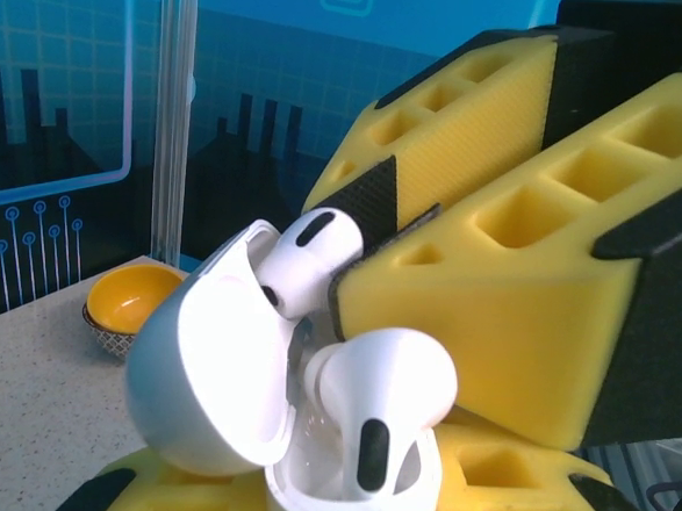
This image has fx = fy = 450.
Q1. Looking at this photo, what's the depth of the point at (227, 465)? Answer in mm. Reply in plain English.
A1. The point at (227, 465) lies at roughly 57 millimeters from the camera.

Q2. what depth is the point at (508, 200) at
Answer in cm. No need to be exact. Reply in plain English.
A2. From the lens, the point at (508, 200) is about 6 centimeters away.

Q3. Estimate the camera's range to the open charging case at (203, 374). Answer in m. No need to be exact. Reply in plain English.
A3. The open charging case at (203, 374) is at a depth of 0.06 meters.

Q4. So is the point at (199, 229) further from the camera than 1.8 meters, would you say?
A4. no

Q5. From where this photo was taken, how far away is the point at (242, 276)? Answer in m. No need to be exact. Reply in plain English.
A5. The camera is separated from the point at (242, 276) by 0.07 meters.

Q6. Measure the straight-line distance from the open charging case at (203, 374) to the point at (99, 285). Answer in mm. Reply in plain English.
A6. The open charging case at (203, 374) and the point at (99, 285) are 547 millimeters apart.

